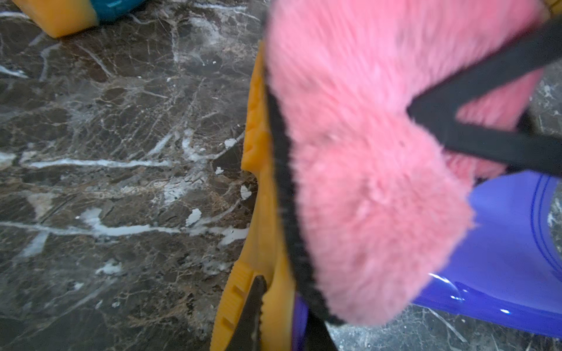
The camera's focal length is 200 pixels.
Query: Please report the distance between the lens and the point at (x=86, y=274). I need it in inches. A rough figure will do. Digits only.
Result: 5
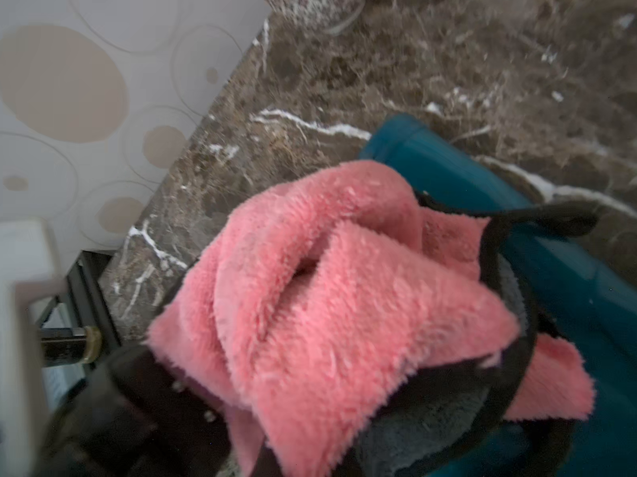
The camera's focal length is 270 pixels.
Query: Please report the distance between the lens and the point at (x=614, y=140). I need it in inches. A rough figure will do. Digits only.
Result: 6
